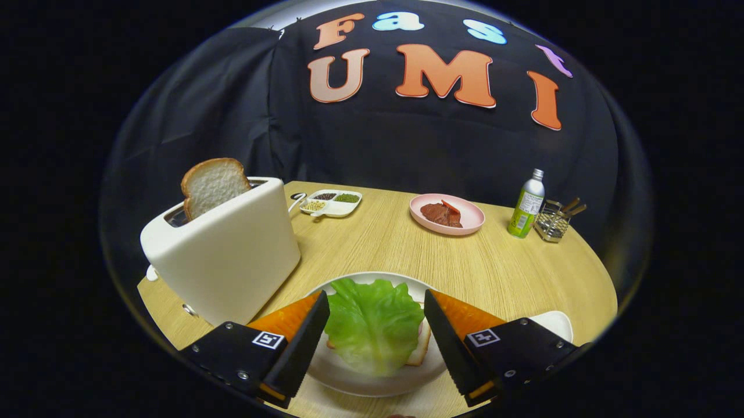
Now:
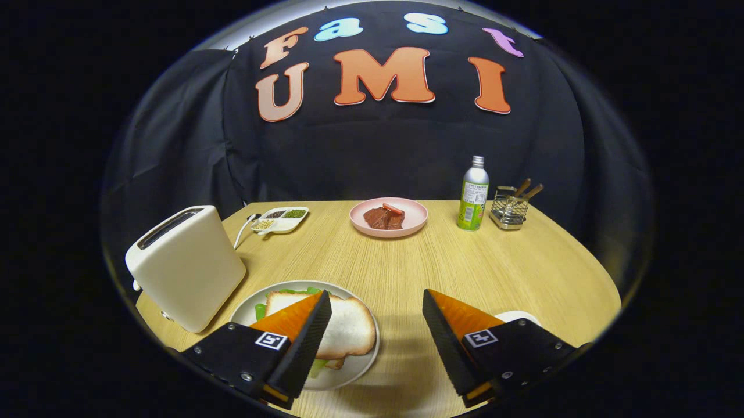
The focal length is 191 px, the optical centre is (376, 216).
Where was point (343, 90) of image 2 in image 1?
[406, 81]
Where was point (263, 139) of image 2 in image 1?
[312, 118]
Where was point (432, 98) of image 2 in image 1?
[493, 105]
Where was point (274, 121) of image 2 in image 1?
[327, 102]
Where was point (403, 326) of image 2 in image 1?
hidden
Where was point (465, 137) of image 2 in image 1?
[518, 147]
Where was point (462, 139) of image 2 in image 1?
[516, 148]
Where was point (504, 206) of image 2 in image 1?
[550, 219]
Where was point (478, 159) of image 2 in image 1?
[538, 172]
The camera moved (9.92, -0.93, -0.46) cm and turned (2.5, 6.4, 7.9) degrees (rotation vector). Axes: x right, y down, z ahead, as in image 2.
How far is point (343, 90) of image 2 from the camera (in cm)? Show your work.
Match in image 1: (406, 81)
Lens distortion: too large to triangulate
Estimated depth: about 57.3 cm
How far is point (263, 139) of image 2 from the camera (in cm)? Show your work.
Match in image 1: (312, 118)
Lens distortion: too large to triangulate
Estimated depth: about 75.6 cm
